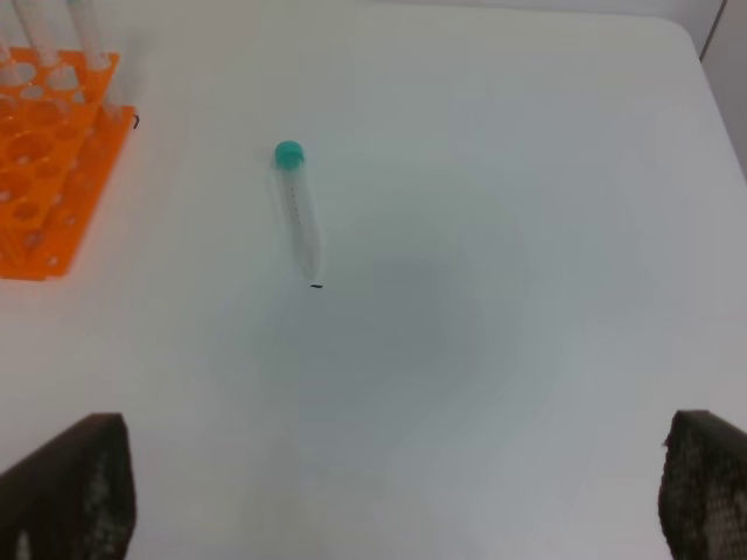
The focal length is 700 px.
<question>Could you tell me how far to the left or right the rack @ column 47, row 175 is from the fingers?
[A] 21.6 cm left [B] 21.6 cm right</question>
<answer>[A]</answer>
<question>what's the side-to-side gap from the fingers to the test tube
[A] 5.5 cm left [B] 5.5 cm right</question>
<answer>[A]</answer>
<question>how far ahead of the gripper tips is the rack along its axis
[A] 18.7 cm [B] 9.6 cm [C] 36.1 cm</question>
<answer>[C]</answer>
